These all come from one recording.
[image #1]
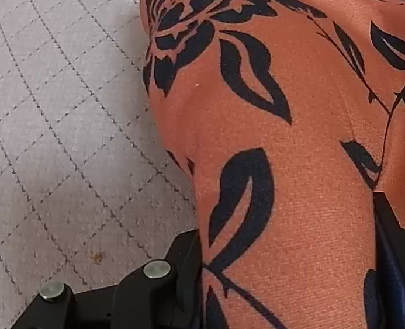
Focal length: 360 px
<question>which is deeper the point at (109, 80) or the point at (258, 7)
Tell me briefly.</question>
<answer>The point at (109, 80), by depth.</answer>
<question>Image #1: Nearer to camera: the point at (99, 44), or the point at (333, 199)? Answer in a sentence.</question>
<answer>That's the point at (333, 199).</answer>
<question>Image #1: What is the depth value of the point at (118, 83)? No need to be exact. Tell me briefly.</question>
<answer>Roughly 215 millimeters.</answer>
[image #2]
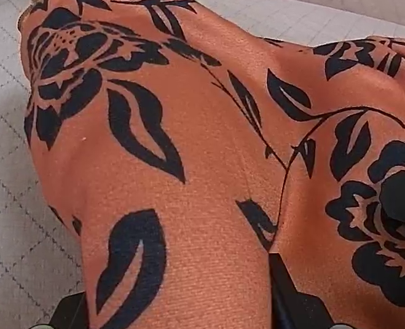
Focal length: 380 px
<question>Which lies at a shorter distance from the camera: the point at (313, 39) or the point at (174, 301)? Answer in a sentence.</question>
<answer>The point at (174, 301) is in front.</answer>
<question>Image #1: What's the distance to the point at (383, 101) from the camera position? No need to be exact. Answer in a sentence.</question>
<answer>That's 118 millimeters.</answer>
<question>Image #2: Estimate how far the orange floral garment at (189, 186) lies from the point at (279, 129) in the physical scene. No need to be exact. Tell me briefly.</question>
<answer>69 millimeters</answer>
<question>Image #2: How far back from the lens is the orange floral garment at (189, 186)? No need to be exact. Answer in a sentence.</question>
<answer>That's 89 millimeters.</answer>
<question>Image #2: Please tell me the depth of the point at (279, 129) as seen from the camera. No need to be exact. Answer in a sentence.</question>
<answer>It's 146 millimeters away.</answer>
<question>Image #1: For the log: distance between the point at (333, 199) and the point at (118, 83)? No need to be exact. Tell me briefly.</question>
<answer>Close to 171 millimeters.</answer>
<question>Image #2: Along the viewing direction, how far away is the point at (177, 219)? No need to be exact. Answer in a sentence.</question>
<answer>The depth is 83 millimeters.</answer>
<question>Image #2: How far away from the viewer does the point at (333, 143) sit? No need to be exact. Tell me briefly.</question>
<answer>Roughly 148 millimeters from the viewpoint.</answer>
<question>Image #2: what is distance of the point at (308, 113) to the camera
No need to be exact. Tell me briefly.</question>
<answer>About 155 millimeters from the camera.</answer>
